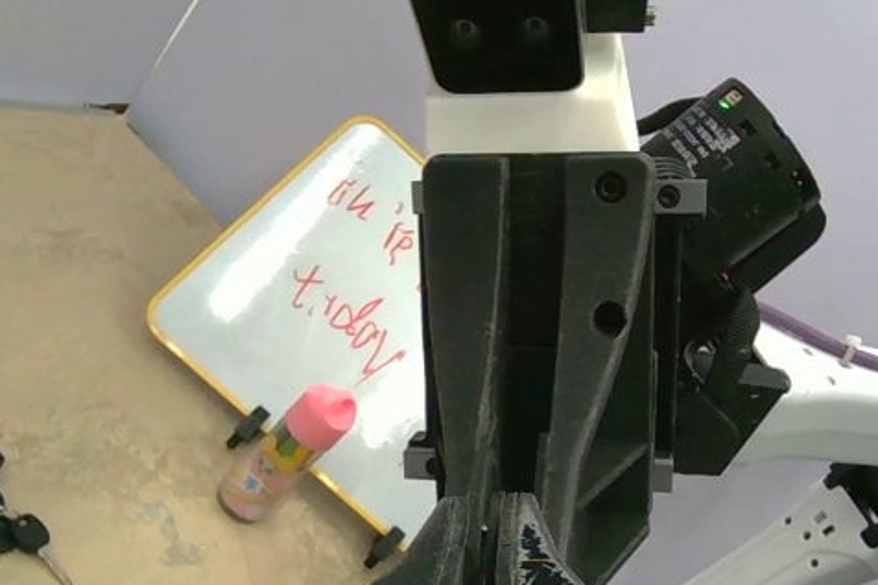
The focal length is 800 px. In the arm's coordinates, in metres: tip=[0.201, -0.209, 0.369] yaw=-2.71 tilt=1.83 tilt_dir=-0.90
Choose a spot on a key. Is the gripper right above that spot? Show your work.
Key: at (30, 534)
Going straight down, the gripper lands: below the image
Offset right in the image ≈ -0.080 m
Offset up in the image ≈ 0.252 m
Image right, in the arm's axes = (cos(yaw), sin(yaw)) = (cos(-2.71), sin(-2.71)) = (-0.908, -0.418)
Image up, in the arm's axes = (-sin(yaw), cos(yaw)) = (0.418, -0.908)
Move = offset right × image right + offset up × image up = -0.080 × (-0.908, -0.418) + 0.252 × (0.418, -0.908) = (0.178, -0.195) m
New position = tip + move = (0.201, -0.209) + (0.178, -0.195) = (0.379, -0.404) m
Length of the move = √(0.178² + (-0.195)²) = 0.264 m
Lined up (within 0.02 m)? 0.264 ≥ 0.02, so no
